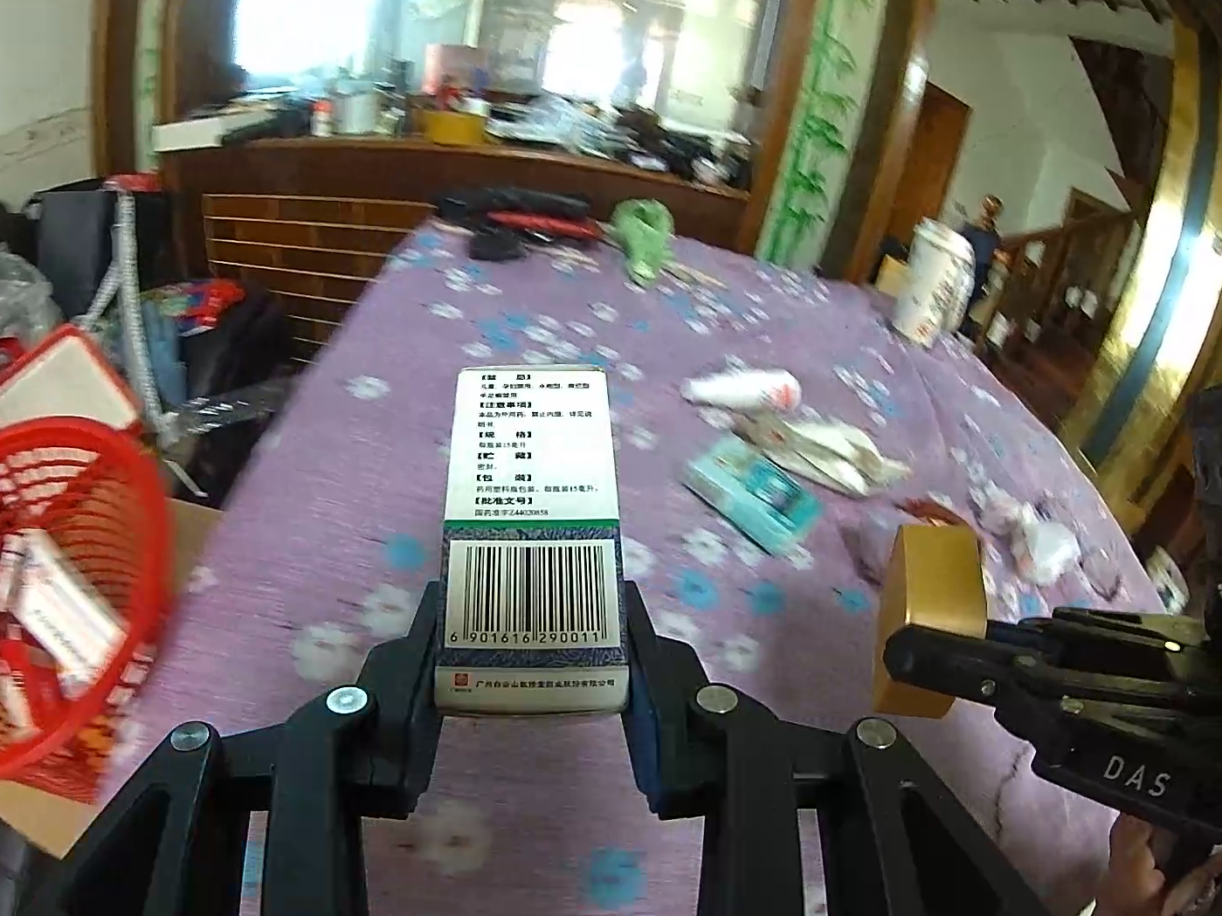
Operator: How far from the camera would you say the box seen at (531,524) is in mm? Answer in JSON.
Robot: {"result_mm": 103}
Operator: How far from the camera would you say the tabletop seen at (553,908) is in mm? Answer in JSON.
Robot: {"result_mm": 133}
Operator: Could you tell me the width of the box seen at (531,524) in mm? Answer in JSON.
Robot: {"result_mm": 34}
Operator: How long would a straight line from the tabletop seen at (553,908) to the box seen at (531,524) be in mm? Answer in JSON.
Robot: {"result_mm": 142}
